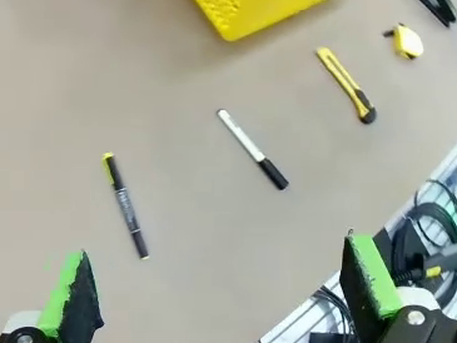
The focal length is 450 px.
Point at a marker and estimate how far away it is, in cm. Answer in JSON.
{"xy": [258, 157], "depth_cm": 60.1}
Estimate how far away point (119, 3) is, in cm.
63.2
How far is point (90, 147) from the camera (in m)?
0.54
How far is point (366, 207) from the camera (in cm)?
63.5
